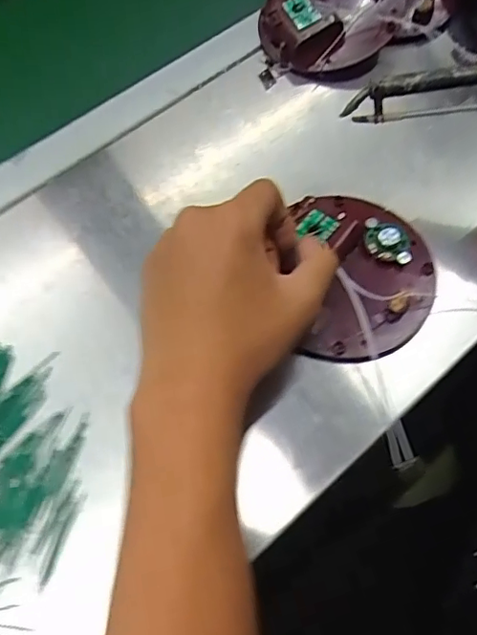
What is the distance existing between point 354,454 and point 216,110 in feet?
1.05

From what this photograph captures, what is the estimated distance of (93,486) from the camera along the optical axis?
0.32 m

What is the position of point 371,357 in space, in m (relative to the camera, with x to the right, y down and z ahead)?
(0.082, 0.025, 0.353)

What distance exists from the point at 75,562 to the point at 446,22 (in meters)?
0.51

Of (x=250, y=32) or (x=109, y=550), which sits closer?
(x=109, y=550)

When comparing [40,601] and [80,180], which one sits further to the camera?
[80,180]

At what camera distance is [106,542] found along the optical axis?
0.31 meters

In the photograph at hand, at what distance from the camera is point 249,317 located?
0.948 ft

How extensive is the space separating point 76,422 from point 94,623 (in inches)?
4.20

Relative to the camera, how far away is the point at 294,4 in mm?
463

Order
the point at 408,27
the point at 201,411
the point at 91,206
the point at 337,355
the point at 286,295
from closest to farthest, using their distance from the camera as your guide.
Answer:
the point at 201,411, the point at 286,295, the point at 337,355, the point at 91,206, the point at 408,27

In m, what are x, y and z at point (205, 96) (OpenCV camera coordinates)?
(-0.028, -0.189, 0.474)

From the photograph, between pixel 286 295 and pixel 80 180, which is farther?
pixel 80 180

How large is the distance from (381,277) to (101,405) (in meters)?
0.20

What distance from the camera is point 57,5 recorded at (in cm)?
55.5

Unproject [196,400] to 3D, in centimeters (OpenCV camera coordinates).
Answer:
(-2.1, 4.0, 27.5)

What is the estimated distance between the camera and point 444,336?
36.0 centimetres

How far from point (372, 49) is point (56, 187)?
0.920ft

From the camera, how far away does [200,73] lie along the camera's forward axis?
0.52 meters

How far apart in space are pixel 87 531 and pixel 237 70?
37.6 cm

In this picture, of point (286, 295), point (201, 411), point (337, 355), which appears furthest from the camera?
point (337, 355)

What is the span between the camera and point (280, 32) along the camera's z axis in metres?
0.47

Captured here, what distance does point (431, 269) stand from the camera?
37.7 cm
